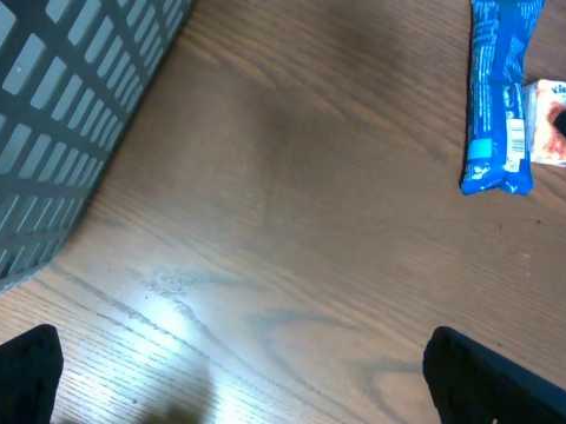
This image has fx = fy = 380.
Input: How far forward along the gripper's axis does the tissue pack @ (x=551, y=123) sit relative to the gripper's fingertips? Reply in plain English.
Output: To be level with the tissue pack @ (x=551, y=123), the gripper must still advance 28.0cm.
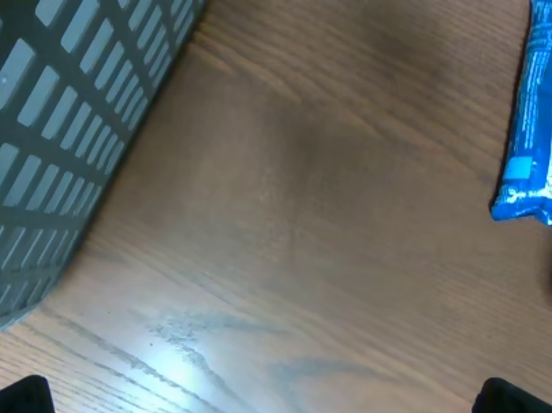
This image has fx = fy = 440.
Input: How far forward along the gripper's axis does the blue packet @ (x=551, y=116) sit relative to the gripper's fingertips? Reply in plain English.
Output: To be level with the blue packet @ (x=551, y=116), the gripper must still advance 28.8cm.
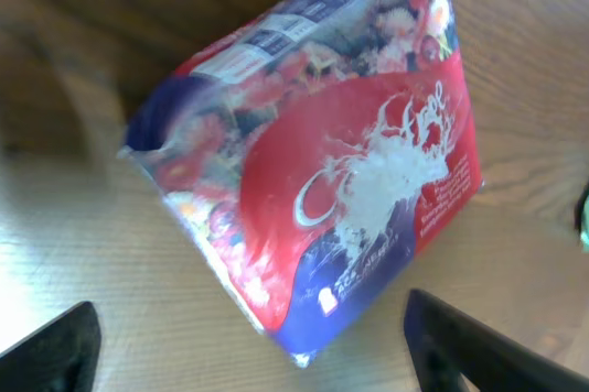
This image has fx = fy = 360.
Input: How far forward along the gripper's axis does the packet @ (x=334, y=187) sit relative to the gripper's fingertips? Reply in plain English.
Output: To be level with the packet @ (x=334, y=187), the gripper must still advance 3.6cm.
